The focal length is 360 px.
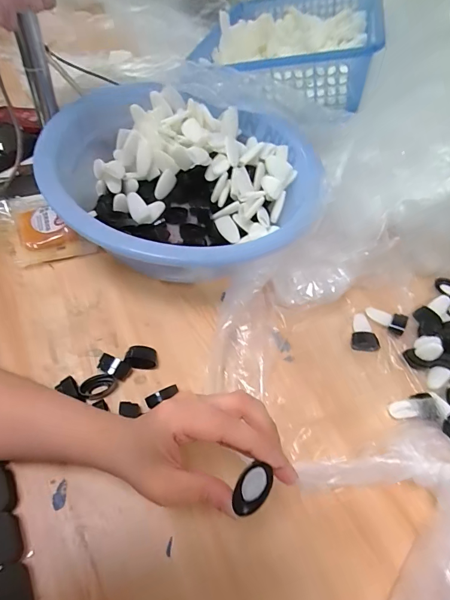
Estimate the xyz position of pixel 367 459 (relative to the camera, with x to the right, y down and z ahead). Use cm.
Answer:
(13.4, 15.0, 33.9)

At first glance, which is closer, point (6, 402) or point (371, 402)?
point (6, 402)

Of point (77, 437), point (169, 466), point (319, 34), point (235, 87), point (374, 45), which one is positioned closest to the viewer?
point (169, 466)

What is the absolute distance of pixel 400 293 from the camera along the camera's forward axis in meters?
0.501

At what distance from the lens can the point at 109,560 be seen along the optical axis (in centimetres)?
29.5

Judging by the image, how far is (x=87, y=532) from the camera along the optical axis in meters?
0.302

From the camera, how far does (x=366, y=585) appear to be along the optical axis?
297 mm

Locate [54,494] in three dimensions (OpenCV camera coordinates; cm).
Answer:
(-15.0, 17.1, 31.8)

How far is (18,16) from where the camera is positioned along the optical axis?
36.8 cm

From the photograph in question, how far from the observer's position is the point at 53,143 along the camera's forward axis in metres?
0.484

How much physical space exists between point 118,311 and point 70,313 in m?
0.054

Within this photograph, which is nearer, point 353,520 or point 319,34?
point 353,520

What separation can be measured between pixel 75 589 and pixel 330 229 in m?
0.440

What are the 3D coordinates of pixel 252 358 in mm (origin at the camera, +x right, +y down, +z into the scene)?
(31, 65, 405)

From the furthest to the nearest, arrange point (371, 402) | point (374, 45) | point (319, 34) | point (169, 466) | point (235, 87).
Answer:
1. point (319, 34)
2. point (235, 87)
3. point (374, 45)
4. point (371, 402)
5. point (169, 466)

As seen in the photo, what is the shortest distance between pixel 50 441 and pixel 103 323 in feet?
0.536

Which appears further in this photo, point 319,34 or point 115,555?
point 319,34

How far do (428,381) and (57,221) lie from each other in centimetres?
48.5

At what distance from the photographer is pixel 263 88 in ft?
1.792

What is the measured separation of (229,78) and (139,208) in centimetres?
23.2

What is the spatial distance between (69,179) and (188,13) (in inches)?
22.81

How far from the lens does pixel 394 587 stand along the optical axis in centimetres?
29.5

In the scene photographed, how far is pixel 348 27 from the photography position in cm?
66.6
